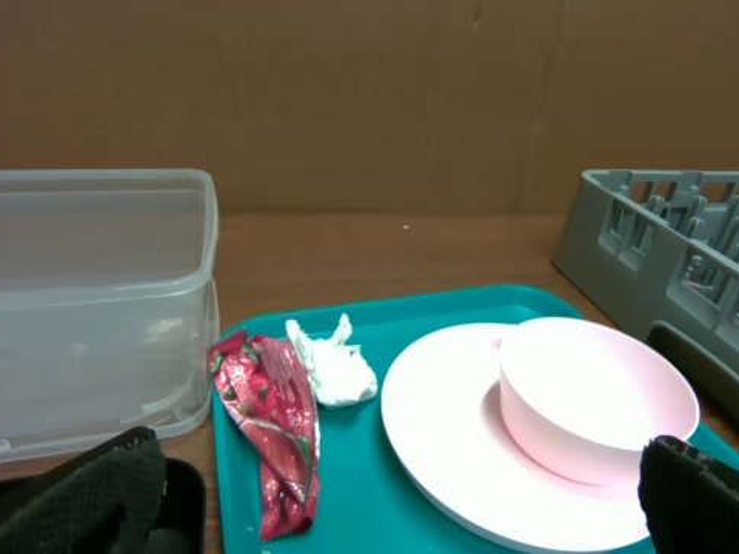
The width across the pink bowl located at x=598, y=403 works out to 11.7 cm.
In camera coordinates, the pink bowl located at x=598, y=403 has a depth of 35.7 cm.
